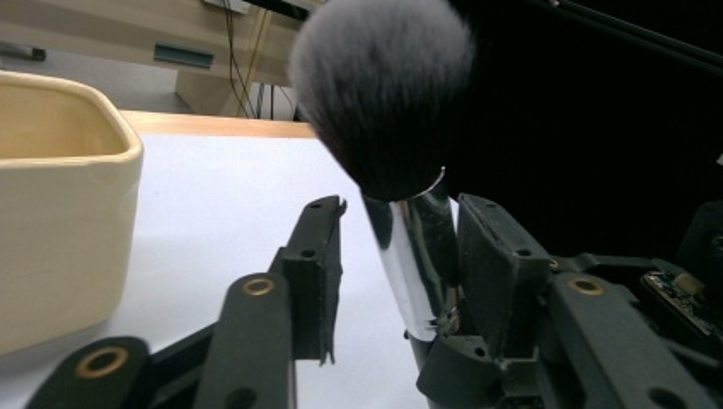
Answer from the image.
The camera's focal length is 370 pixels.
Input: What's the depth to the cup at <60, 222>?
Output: Its depth is about 15.0 centimetres.
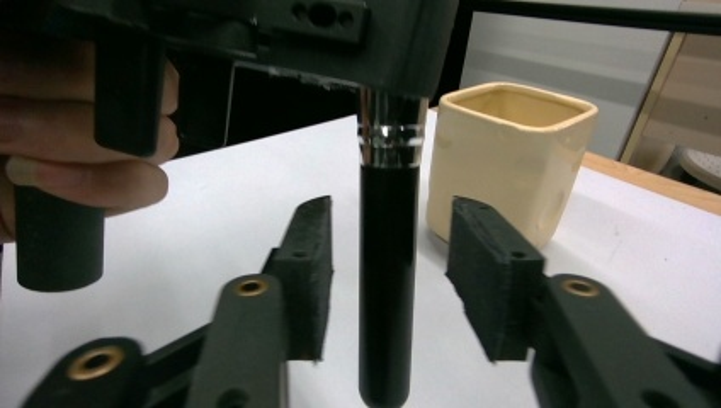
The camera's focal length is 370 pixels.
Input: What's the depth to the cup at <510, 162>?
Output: Its depth is about 21.5 centimetres.
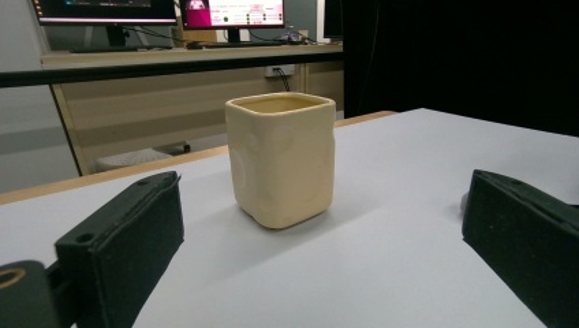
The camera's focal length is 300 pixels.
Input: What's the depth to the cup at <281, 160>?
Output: Its depth is about 24.0 centimetres.
